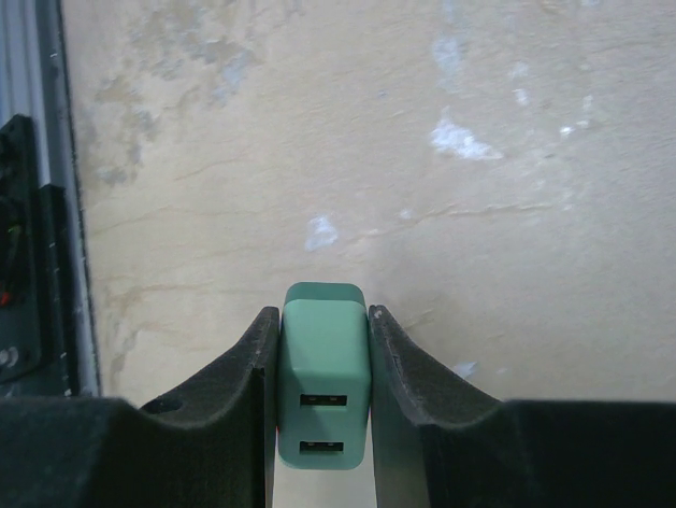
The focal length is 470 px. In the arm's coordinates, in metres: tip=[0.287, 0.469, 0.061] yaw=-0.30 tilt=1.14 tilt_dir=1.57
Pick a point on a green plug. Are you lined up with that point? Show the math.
Green plug: pixel (324, 355)
Spot straight below the gripper: (389, 319)
Error right in the picture ≈ 0.015 m (measured parallel to the ground, though from here the point appears left of the landing spot)
Error up in the picture ≈ -0.012 m
Picture right, in the arm's axes = (cos(yaw), sin(yaw)) = (cos(-0.30), sin(-0.30)) = (0.955, -0.296)
Picture up, in the arm's axes = (-sin(yaw), cos(yaw)) = (0.296, 0.955)
Move = error right × picture right + error up × picture up = 0.015 × (0.955, -0.296) + (-0.012) × (0.296, 0.955) = (0.011, -0.016) m
Goal = tip + move = (0.287, 0.469) + (0.011, -0.016) = (0.298, 0.453) m
Length of the move = √(0.011² + (-0.016)²) = 0.019 m
Lined up (within 0.02 m)? 0.019 < 0.02, so yes
